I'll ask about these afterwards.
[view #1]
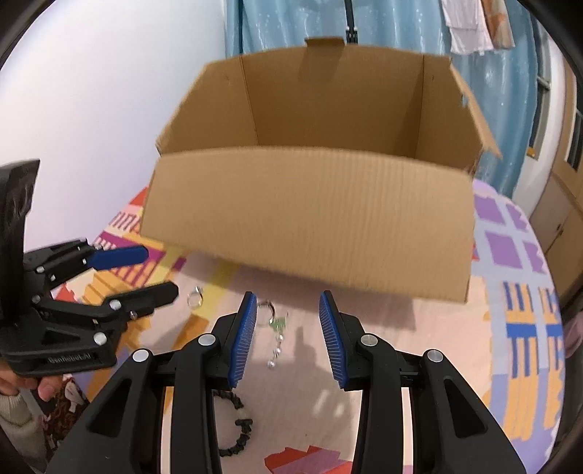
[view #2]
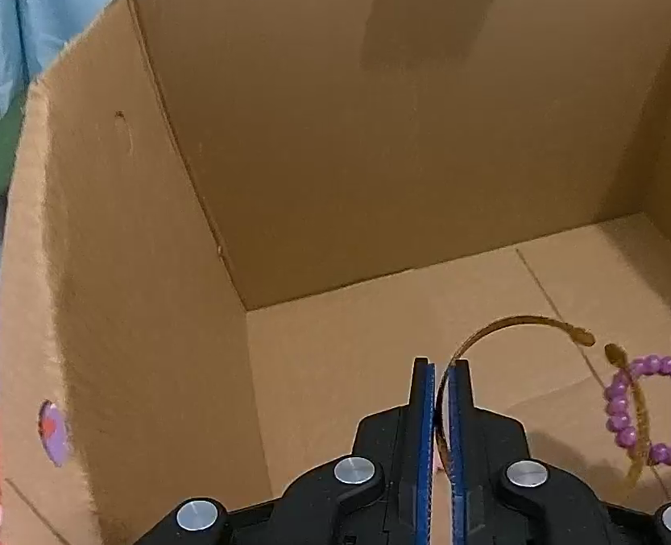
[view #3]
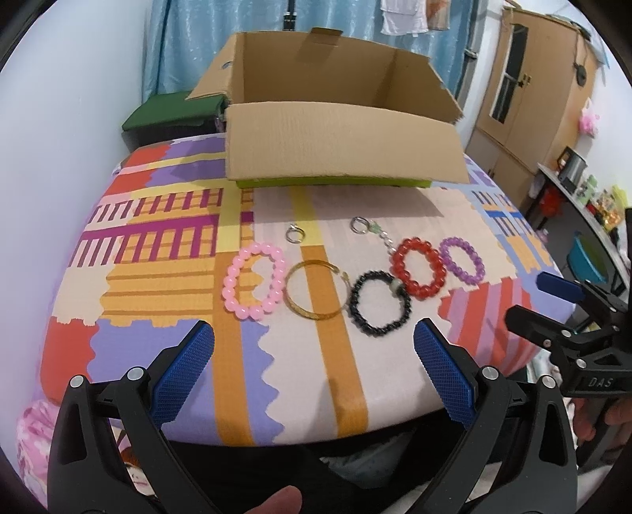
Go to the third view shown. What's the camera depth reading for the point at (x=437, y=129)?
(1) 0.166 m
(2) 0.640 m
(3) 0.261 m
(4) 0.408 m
(3)
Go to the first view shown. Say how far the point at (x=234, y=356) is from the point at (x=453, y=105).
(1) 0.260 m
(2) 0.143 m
(1)
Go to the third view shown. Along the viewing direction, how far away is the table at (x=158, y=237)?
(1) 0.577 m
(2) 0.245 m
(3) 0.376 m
(2)
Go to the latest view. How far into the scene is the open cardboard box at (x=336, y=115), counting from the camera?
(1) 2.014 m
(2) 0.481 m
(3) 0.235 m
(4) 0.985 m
(3)
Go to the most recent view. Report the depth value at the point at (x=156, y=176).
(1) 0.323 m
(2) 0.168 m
(1)
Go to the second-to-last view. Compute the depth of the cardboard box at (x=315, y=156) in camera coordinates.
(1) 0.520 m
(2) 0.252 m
(2)
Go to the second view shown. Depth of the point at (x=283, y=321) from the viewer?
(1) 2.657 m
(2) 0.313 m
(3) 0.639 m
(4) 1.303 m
(2)
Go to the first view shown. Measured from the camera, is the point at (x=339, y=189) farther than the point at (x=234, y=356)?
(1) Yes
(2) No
(1)
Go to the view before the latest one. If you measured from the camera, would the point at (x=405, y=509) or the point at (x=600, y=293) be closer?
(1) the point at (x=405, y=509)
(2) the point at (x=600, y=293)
(1)
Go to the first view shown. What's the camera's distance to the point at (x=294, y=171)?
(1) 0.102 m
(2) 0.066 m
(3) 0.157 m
(3)
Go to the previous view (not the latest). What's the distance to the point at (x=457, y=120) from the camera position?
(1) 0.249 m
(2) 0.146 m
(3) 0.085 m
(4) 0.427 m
(1)
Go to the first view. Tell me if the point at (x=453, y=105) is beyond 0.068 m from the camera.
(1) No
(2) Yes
(2)
